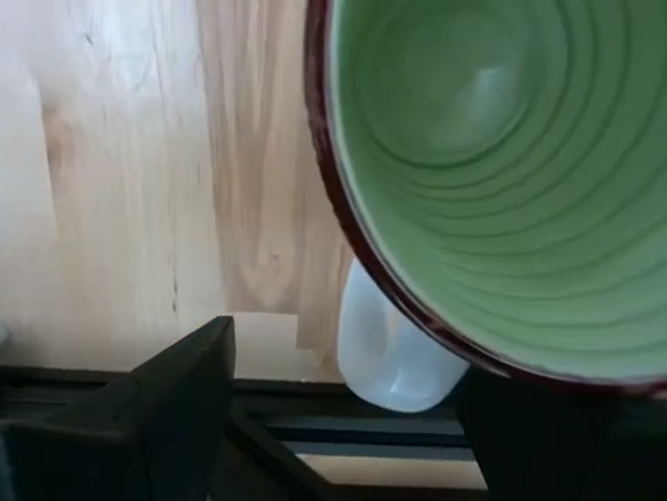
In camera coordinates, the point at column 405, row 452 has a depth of 7.1 in.
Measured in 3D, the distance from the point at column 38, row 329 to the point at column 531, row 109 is 7.5 in.
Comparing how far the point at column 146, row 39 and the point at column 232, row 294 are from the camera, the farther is the point at column 232, row 294.
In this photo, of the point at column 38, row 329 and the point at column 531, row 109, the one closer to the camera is the point at column 531, row 109.
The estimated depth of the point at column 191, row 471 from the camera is 2.9 in.
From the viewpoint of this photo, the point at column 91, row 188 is 5.9 in away.
